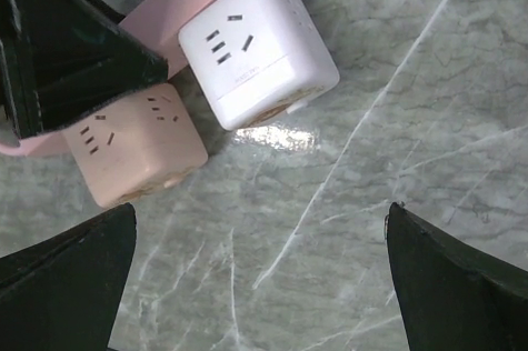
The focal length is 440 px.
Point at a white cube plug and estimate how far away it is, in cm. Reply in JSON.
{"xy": [257, 48], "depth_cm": 20.2}
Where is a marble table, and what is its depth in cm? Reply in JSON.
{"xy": [444, 120], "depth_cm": 24.7}
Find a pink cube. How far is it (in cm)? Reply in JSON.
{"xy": [132, 159], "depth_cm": 23.9}
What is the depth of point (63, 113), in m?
0.203
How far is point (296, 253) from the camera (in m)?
0.301
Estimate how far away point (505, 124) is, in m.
0.238
